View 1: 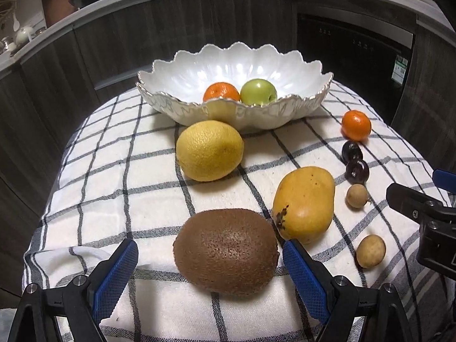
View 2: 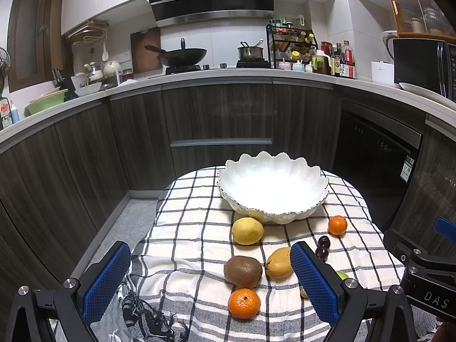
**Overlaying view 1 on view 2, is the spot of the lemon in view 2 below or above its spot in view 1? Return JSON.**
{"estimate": "below"}

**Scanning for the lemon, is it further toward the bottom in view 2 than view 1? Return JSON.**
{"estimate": "yes"}

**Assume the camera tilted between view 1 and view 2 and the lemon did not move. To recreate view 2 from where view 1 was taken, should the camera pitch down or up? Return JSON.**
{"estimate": "up"}

